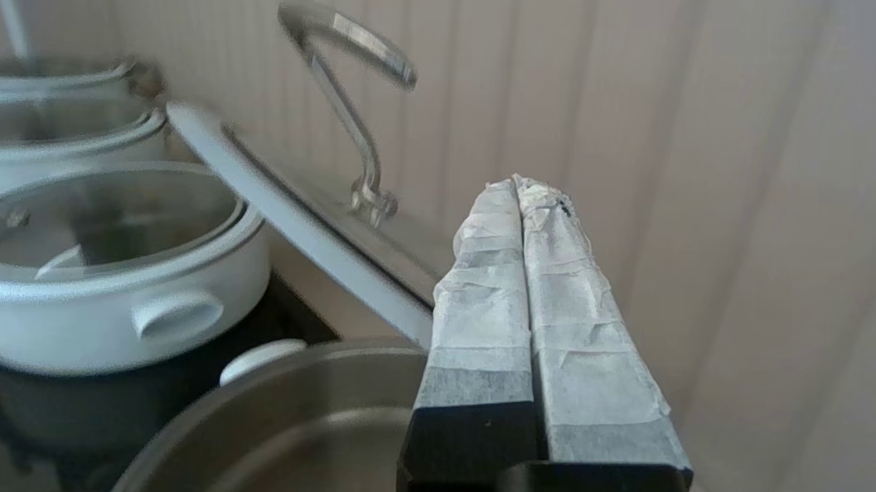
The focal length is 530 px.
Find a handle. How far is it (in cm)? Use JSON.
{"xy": [172, 318], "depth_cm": 52.5}
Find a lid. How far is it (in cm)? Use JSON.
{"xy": [99, 223], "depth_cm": 65.0}
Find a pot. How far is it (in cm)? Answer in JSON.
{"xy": [125, 300], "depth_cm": 49.5}
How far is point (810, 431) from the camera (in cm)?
32.7
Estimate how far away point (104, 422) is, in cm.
48.3
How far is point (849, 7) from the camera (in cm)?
26.6
